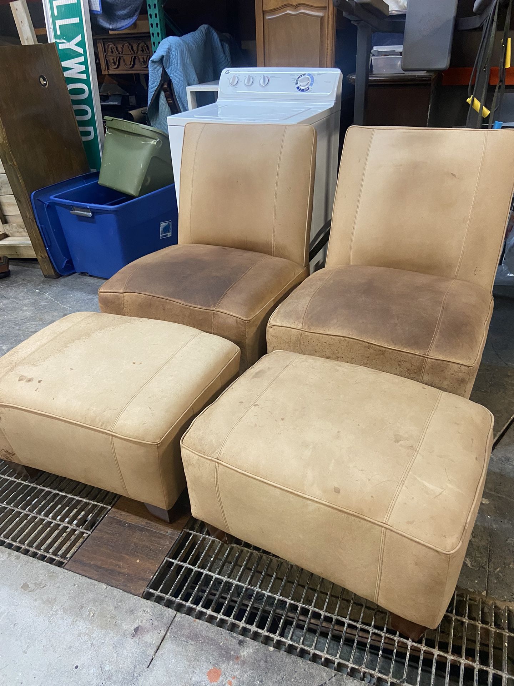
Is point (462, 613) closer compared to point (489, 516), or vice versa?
point (462, 613)

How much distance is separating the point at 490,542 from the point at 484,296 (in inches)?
26.4

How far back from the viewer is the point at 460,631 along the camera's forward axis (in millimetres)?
1052

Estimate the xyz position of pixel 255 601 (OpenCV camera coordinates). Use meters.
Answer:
(0.00, 0.62, 1.15)

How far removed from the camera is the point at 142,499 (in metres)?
1.19

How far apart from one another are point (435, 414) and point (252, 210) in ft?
3.35

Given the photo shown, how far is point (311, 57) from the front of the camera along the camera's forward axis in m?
2.38

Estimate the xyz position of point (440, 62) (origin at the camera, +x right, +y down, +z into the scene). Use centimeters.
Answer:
(70, -108, 184)

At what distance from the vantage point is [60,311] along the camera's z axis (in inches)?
93.8

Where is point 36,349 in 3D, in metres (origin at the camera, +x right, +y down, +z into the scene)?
(-0.62, 0.02, 1.35)

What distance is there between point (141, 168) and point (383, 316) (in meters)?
1.70

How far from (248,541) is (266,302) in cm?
73

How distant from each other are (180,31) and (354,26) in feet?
3.90

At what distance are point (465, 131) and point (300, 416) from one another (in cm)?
103

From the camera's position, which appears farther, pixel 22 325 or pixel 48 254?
pixel 48 254

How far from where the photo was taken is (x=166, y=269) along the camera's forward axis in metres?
1.63

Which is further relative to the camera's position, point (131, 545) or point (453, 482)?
point (131, 545)

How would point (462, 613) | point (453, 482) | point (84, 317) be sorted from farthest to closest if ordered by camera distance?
point (84, 317) → point (462, 613) → point (453, 482)

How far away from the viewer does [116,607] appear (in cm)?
108

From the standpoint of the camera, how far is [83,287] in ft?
8.54

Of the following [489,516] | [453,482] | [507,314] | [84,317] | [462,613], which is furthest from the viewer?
[507,314]

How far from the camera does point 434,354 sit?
1.20 metres

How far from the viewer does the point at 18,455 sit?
1304mm
